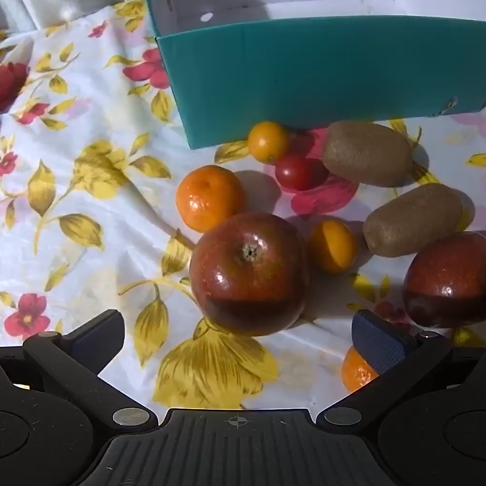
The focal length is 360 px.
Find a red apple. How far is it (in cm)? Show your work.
Pixel: (249, 273)
Edges: (249, 212), (249, 335)
Size in pixels = 335 − 212 = 123 px
True size ≈ 6.6 cm
Depth = focal length × true size ÷ size in pixels = 360 × 6.6 ÷ 123 = 19.3 cm
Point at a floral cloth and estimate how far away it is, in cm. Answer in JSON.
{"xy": [18, 169], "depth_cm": 29.0}
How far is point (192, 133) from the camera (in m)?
0.26
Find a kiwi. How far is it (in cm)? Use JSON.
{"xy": [428, 213], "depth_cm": 19.8}
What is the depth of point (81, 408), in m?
0.06
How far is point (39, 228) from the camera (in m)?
0.26
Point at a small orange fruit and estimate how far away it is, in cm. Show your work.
Pixel: (210, 193)
Edges: (179, 212), (238, 179)
Size in pixels = √((238 − 179)² + (212 − 179)²) = 68 px
True size ≈ 4.3 cm
Depth = focal length × true size ÷ size in pixels = 360 × 4.3 ÷ 68 = 22.8 cm
